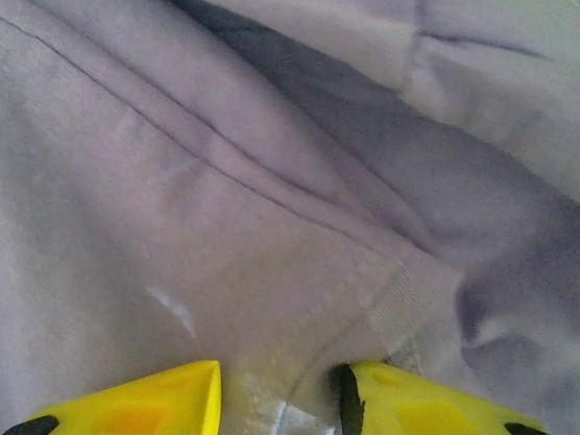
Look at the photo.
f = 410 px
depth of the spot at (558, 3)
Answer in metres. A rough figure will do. 0.10m
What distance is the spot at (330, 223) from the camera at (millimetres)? 82mm
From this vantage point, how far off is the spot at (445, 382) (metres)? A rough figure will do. 0.09m
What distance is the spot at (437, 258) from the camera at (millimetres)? 94mm
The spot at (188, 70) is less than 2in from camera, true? Nope
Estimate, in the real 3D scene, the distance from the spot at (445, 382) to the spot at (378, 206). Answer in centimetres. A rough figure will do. 4cm
